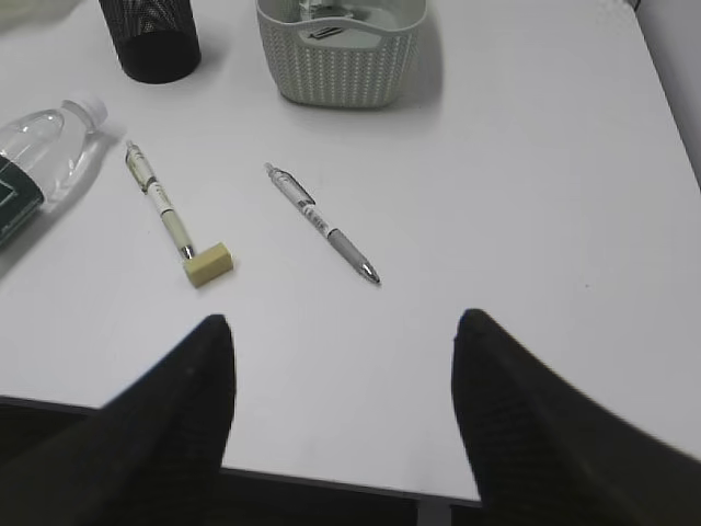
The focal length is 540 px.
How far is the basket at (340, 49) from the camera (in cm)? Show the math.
True size ≈ 12.7 cm
Opposite edges: (265, 54), (413, 54)
Apparent size = 413 - 265 = 148 px
Depth = focal length · true size / apparent size = 540 · 12.7 / 148 = 46.3 cm
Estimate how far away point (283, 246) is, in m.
0.41
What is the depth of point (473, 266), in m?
0.41
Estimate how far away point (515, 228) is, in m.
0.43
